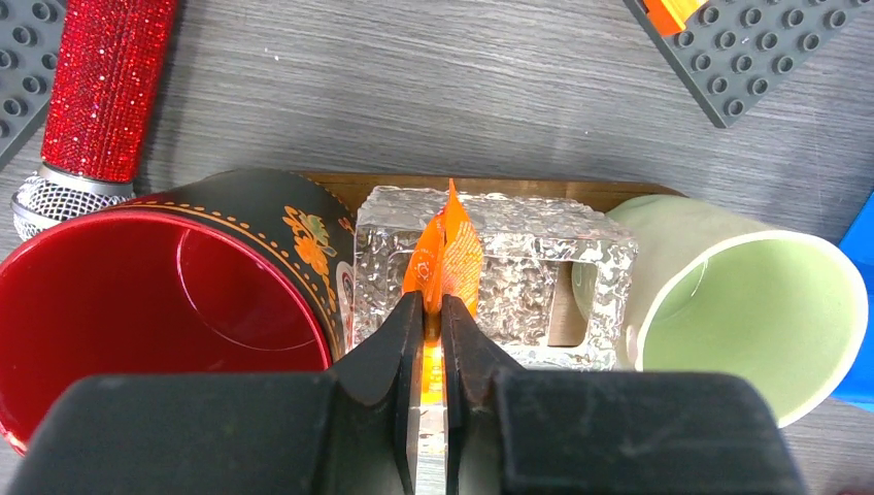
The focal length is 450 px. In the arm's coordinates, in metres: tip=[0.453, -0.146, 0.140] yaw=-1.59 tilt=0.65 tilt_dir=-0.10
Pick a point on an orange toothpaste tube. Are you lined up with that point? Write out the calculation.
Orange toothpaste tube: pixel (446, 253)
Where the gripper would land if lowered straight down: (418, 233)
Error right in the image ≈ 0.007 m
Error up in the image ≈ 0.018 m, after correcting for the viewing angle (in raw pixels, the point is below the landing spot)
Image right, in the arm's axes = (cos(yaw), sin(yaw)) = (cos(-1.59), sin(-1.59)) = (-0.019, -1.000)
Image up, in the arm's axes = (-sin(yaw), cos(yaw)) = (1.000, -0.019)
Move = error right × image right + error up × image up = 0.007 × (-0.019, -1.000) + 0.018 × (1.000, -0.019) = (0.018, -0.007) m
New position = tip + move = (0.453, -0.146) + (0.018, -0.007) = (0.471, -0.153) m
Distance to move = √(0.018² + (-0.007)²) = 0.019 m
Lined up (within 0.02 m)? 0.019 < 0.02, so yes
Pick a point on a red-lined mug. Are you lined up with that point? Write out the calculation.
Red-lined mug: pixel (155, 299)
Where the gripper would land if lowered straight down: (418, 233)
Error right in the image ≈ -0.124 m
Error up in the image ≈ -0.019 m
Image right, in the arm's axes = (cos(yaw), sin(yaw)) = (cos(-1.59), sin(-1.59)) = (-0.019, -1.000)
Image up, in the arm's axes = (-sin(yaw), cos(yaw)) = (1.000, -0.019)
Move = error right × image right + error up × image up = -0.124 × (-0.019, -1.000) + (-0.019) × (1.000, -0.019) = (-0.017, 0.124) m
New position = tip + move = (0.453, -0.146) + (-0.017, 0.124) = (0.436, -0.022) m
Distance to move = √((-0.017)² + 0.124²) = 0.125 m
Lined up (within 0.02 m)? 0.125 ≥ 0.02, so no
